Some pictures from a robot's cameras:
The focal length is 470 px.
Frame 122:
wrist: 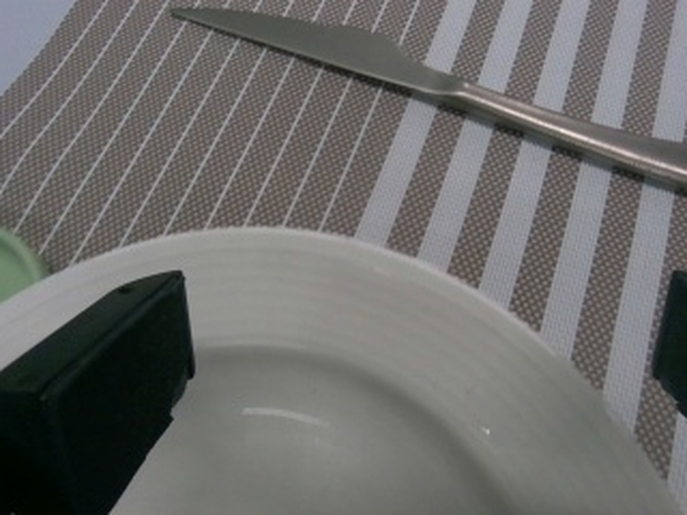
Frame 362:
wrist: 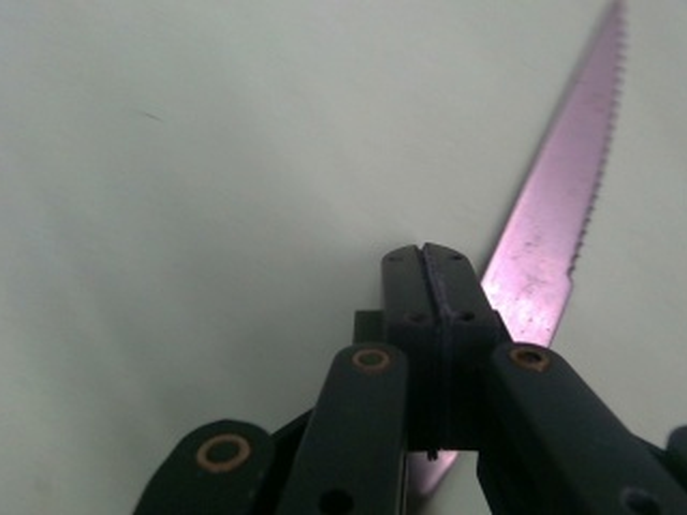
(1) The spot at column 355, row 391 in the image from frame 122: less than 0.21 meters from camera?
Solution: Yes.
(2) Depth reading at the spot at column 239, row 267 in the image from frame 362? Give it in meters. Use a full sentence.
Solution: The spot at column 239, row 267 in the image from frame 362 has a depth from the camera of 0.115 meters.
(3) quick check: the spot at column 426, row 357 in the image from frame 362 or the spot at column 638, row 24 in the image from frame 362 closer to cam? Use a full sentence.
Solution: Of the spot at column 426, row 357 in the image from frame 362 and the spot at column 638, row 24 in the image from frame 362, the shallower in depth is the spot at column 426, row 357 in the image from frame 362.
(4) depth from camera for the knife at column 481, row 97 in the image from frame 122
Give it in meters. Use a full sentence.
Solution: Seen from the camera, the knife at column 481, row 97 in the image from frame 122 lies at a depth of 0.170 meters.
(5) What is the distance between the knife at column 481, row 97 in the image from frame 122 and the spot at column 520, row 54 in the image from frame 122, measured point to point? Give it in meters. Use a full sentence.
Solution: Taking depth into account, the knife at column 481, row 97 in the image from frame 122 and the spot at column 520, row 54 in the image from frame 122 are 0.031 meters apart.
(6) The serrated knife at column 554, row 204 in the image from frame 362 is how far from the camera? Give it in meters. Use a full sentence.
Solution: By my estimate, the serrated knife at column 554, row 204 in the image from frame 362 is 0.109 meters from the camera.
